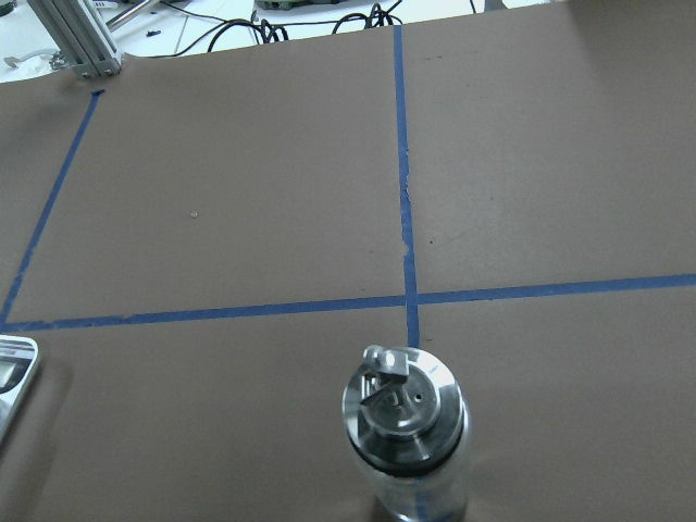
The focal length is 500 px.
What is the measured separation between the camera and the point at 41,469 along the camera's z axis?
1.288 feet

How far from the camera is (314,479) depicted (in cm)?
35.8

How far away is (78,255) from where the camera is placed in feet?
1.684

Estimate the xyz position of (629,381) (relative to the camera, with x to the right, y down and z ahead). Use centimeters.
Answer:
(20.2, 8.8, 36.2)

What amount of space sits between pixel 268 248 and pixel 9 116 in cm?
45.9

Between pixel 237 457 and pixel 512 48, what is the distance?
52.3 centimetres

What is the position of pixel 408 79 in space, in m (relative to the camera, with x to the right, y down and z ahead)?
(0.068, -0.208, 0.583)

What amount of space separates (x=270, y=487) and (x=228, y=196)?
11.48 inches

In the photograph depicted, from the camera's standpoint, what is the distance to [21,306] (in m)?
0.488

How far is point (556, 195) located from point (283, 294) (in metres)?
0.265

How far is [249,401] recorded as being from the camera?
0.398 m

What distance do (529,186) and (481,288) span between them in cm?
12.1

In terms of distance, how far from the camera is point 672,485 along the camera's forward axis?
322 mm

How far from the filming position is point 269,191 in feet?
1.705

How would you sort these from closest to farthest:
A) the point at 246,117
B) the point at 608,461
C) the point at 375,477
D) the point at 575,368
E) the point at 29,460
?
the point at 375,477 → the point at 608,461 → the point at 575,368 → the point at 29,460 → the point at 246,117

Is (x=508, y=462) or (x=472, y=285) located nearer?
(x=508, y=462)

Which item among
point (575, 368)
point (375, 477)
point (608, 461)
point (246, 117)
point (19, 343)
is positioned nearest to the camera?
point (375, 477)

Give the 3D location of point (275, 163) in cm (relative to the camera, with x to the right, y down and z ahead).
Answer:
(-7.9, -10.3, 54.1)

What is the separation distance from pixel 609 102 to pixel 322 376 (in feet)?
1.317

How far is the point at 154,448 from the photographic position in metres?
0.388

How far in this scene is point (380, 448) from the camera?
0.673 feet
